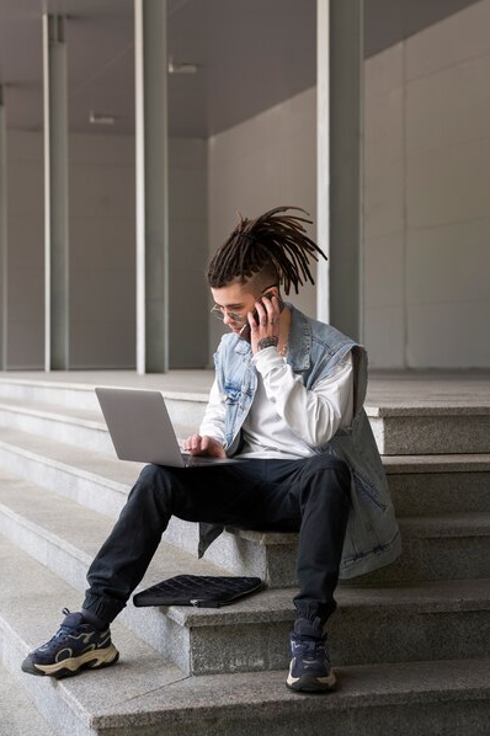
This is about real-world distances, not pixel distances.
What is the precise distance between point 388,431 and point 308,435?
0.88m

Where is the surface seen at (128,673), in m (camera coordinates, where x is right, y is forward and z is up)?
(-0.31, 3.09, -0.81)

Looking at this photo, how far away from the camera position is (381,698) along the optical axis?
115 inches

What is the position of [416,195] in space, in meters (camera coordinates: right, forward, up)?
(1.88, 12.75, 1.89)

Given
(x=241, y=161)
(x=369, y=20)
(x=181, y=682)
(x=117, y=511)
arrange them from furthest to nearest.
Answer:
(x=241, y=161), (x=369, y=20), (x=117, y=511), (x=181, y=682)

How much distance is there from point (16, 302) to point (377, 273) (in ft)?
23.4

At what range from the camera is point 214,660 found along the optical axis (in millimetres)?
3080

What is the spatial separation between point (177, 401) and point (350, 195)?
182 centimetres

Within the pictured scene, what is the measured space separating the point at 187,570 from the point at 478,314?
8629 mm

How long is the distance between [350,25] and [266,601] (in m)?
4.59

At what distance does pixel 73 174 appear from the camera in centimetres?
1872

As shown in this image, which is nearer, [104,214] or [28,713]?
[28,713]

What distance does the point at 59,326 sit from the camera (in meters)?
13.3

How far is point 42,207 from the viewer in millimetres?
18681

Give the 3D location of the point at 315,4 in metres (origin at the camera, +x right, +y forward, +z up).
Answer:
(0.71, 11.77, 3.67)

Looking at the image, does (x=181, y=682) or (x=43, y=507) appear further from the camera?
(x=43, y=507)

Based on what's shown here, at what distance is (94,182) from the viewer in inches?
742

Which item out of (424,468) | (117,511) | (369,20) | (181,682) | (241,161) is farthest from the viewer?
(241,161)

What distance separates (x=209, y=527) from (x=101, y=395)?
527 millimetres

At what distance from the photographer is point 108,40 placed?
13205 millimetres

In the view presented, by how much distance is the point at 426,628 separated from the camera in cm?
326

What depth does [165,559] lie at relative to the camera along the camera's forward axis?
3782 millimetres

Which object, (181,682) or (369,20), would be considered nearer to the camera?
(181,682)
